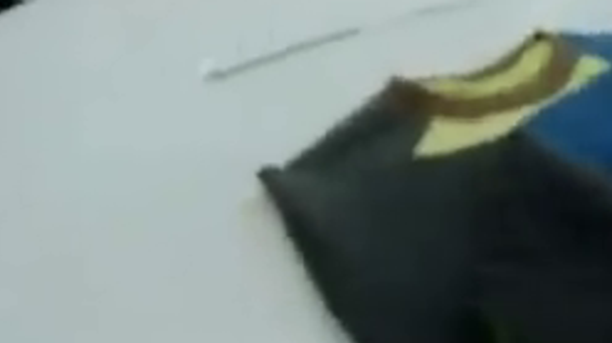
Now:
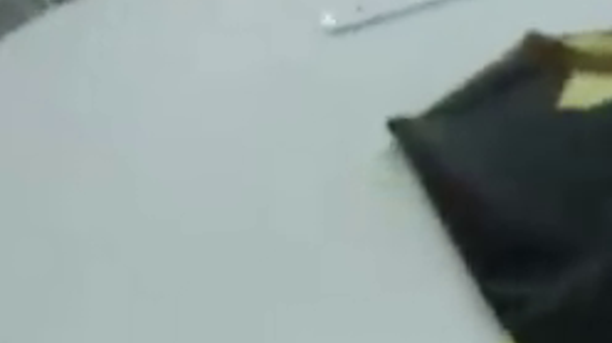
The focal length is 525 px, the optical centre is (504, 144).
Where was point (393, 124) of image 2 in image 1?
[263, 174]
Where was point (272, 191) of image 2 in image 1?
[154, 242]
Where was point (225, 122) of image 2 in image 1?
[112, 170]
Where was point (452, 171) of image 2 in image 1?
[316, 222]
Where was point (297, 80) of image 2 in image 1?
[178, 127]
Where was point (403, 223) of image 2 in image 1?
[271, 273]
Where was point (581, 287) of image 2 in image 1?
[430, 334]
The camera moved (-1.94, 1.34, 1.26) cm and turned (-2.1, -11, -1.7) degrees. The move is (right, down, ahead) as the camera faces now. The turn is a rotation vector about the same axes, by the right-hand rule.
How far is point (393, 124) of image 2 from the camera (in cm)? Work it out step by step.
Same point in image 1: (263, 174)
Lens distortion: too large to triangulate
Depth: about 25.6 cm
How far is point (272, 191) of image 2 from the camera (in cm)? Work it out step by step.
Same point in image 1: (154, 242)
Lens distortion: too large to triangulate
Depth: about 23.7 cm
